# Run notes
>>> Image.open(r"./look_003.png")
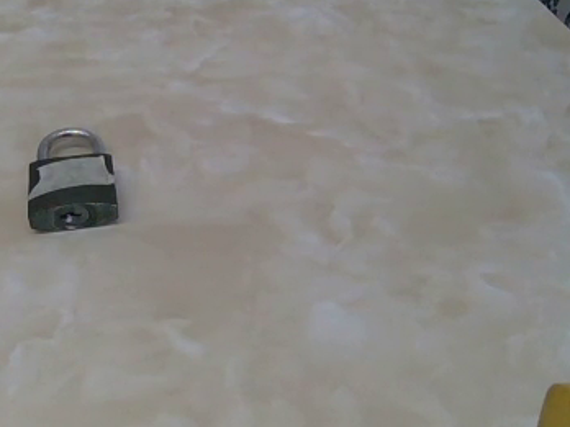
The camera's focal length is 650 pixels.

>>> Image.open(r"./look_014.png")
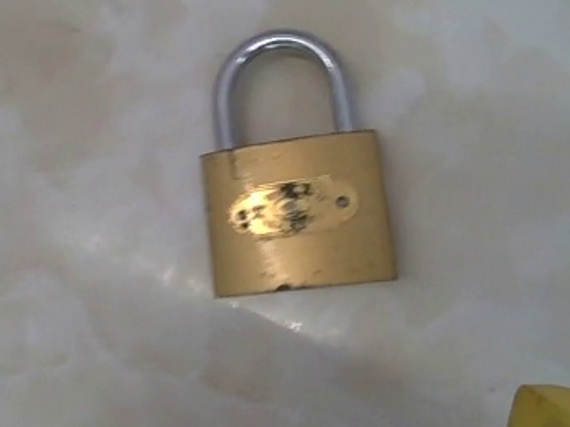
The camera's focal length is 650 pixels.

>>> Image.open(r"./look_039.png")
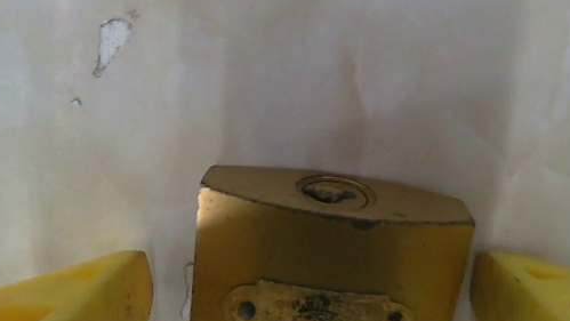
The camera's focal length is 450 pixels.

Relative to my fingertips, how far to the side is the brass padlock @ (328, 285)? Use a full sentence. The off-center distance of the brass padlock @ (328, 285) from the gripper centerline is 0.002 m to the right.
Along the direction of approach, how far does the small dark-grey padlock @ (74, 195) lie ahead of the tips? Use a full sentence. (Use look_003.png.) For the fingertips to be even with the small dark-grey padlock @ (74, 195), the arm must advance 0.139 m.
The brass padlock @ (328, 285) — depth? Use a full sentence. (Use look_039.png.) Seen from the camera, the brass padlock @ (328, 285) lies at a depth of 0.075 m.
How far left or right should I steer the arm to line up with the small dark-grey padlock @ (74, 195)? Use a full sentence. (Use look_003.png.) The left/right displacement of the small dark-grey padlock @ (74, 195) relative to the tool tip is 0.053 m to the left.
